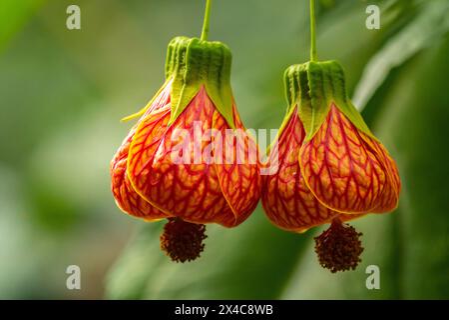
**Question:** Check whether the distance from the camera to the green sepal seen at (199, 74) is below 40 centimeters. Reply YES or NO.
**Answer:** YES.

